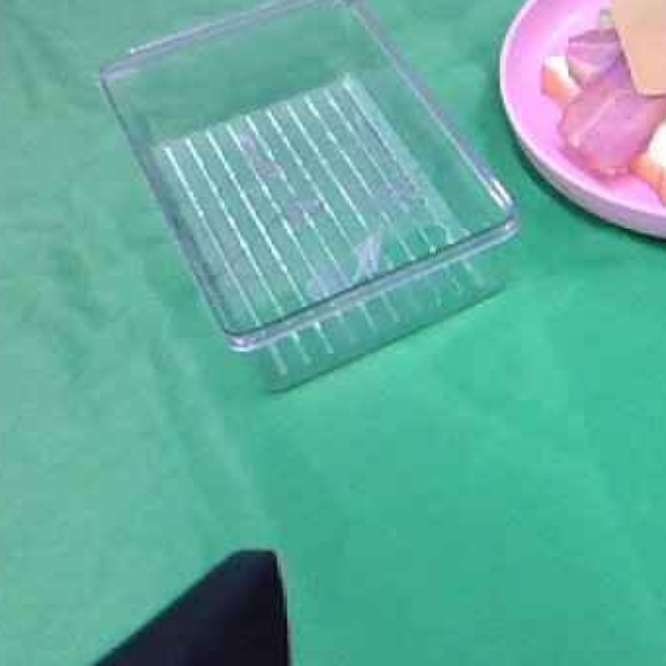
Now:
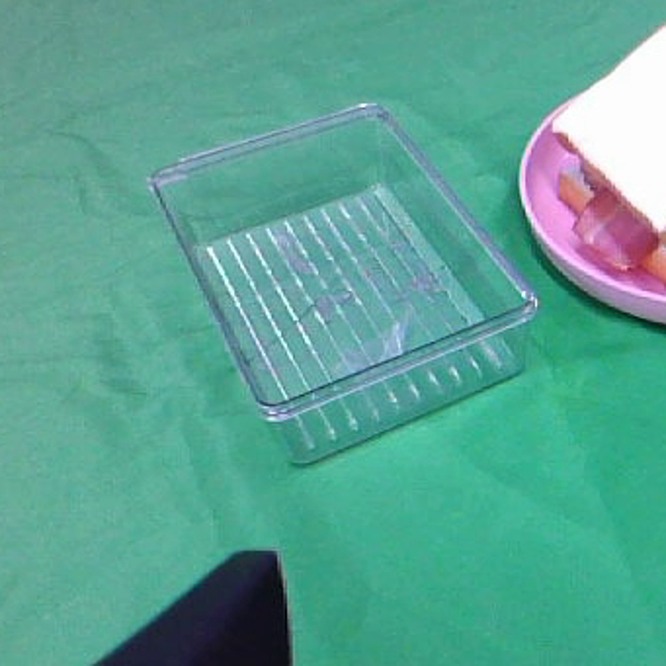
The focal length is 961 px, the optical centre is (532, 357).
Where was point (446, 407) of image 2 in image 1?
[425, 327]
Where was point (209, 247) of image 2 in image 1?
[167, 147]
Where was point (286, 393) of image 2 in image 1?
[256, 318]
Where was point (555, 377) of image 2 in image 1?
[539, 295]
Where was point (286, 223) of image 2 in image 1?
[248, 120]
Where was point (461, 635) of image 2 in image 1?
[445, 570]
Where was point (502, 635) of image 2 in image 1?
[487, 570]
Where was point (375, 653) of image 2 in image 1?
[358, 589]
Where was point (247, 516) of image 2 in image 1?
[220, 447]
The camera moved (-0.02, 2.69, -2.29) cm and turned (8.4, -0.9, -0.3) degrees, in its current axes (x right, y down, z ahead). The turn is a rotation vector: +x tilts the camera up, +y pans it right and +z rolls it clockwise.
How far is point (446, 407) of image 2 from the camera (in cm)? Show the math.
Match in image 1: (425, 327)
Lens distortion: small
With the camera's turn undone = (425, 327) rotated by (-8.4, 0.9, 0.3) degrees = (439, 468)
Parallax in y = 468 - 407 = 61 px
Pixels from centre = 468 - 357 = 111 px
Depth = (focal length * move down - pixels from centre * move ahead) / parallax = (961 * 2.69 - 111 * (-2.29)) / 61 = (2585.09 - (-254.19)) / 61 = 2839.28 / 61 = 46.5 cm
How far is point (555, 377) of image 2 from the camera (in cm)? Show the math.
Match in image 1: (539, 295)
Lens distortion: small
With the camera's turn undone = (539, 295) rotated by (-8.4, 0.9, 0.3) degrees = (554, 436)
Parallax in y = 436 - 377 = 59 px
Pixels from centre = 436 - 357 = 79 px
Depth = (focal length * move down - pixels from centre * move ahead) / parallax = (961 * 2.69 - 79 * (-2.29)) / 59 = (2585.09 - (-180.91)) / 59 = 2766 / 59 = 46.9 cm
